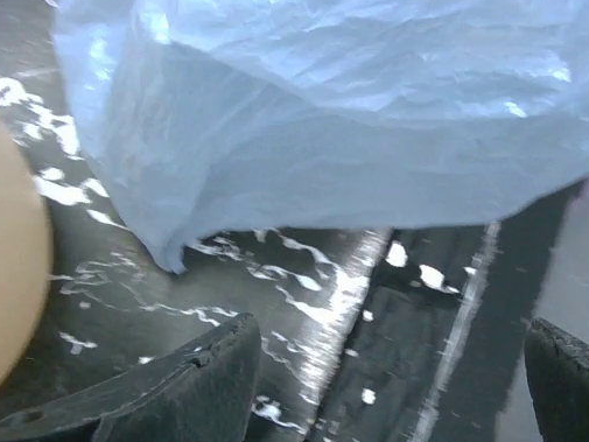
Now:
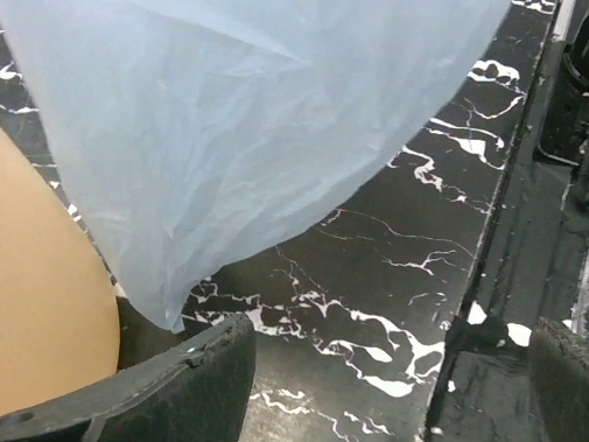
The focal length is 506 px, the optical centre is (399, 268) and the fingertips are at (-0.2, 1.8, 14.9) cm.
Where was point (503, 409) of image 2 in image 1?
[407, 339]
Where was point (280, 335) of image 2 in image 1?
[216, 255]
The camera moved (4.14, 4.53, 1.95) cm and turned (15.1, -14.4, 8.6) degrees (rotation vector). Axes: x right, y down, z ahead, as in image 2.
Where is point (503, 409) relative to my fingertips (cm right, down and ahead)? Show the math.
In image 1: (407, 339)
Lens distortion: small
With the camera's turn undone = (407, 339) rotated by (-15.1, 14.4, -8.6) degrees = (567, 477)
Disparity in y = 477 - 409 = 68 px
Pixels from centre = 477 - 268 = 209 px
Depth = (focal length · move down - pixels from centre · move ahead) / disparity = (506 · 4.53 - 209 · 1.95) / 68 = (2292.18 - 407.55) / 68 = 1884.63 / 68 = 27.7 cm
Right of the camera = (x - centre x) · depth / focal length = (503 - 399) · 27.7 / 506 = 5.7 cm
Down from the camera = (y - centre y) · depth / focal length = (409 - 268) · 27.7 / 506 = 7.7 cm
Offset = (right, down, depth) - fingertips = (5.7, 7.7, 27.7) - (-0.2, 1.8, 14.9) = (5.9, 5.9, 12.8) cm
Between the fingers? no
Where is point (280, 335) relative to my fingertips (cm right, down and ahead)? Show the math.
In image 1: (216, 255)
Lens distortion: small
With the camera's turn undone = (216, 255) rotated by (-15.1, 14.4, -8.6) degrees = (357, 406)
Disparity in x = 357 - 280 = 77 px
Pixels from centre = 357 - 399 = -42 px
Depth = (focal length · move right - pixels from centre · move ahead) / disparity = (506 · 4.14 - (-42) · 1.95) / 77 = (2094.84 - (-81.9)) / 77 = 2176.74 / 77 = 28.3 cm
Right of the camera = (x - centre x) · depth / focal length = (280 - 399) · 28.3 / 506 = -6.7 cm
Down from the camera = (y - centre y) · depth / focal length = (335 - 268) · 28.3 / 506 = 3.7 cm
Offset = (right, down, depth) - fingertips = (-6.7, 3.7, 28.3) - (-0.2, 1.8, 14.9) = (-6.5, 1.9, 13.4) cm
Between the fingers? no
